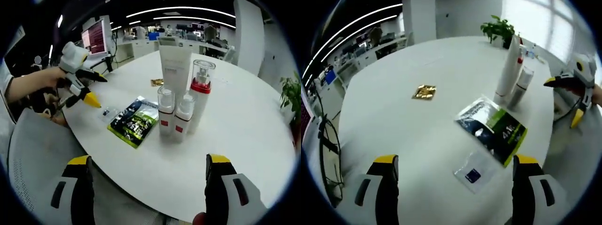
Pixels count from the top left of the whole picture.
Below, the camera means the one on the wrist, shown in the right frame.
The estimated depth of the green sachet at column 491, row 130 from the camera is 205 millimetres.
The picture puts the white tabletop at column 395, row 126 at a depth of 215 millimetres.
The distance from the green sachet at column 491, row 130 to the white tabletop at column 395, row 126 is 227 millimetres.
